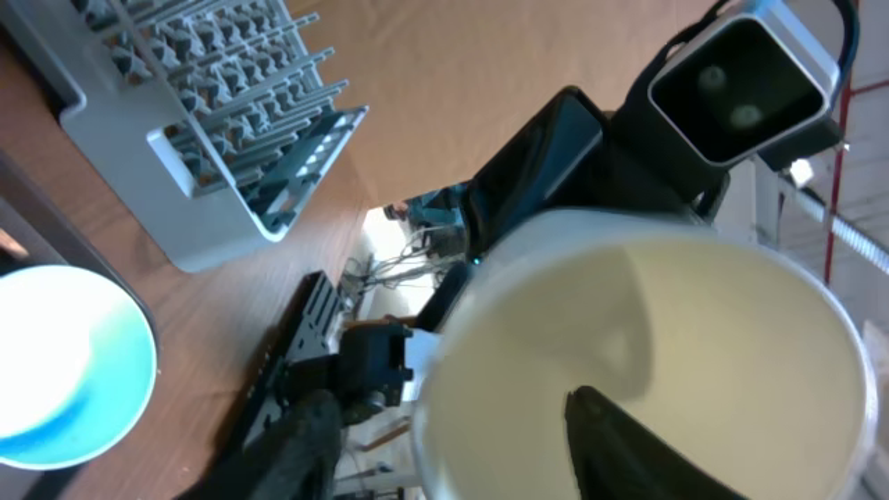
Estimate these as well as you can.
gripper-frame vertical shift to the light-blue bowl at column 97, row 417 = Down by 16.3 cm
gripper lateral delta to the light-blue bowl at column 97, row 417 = Left by 23.7 cm
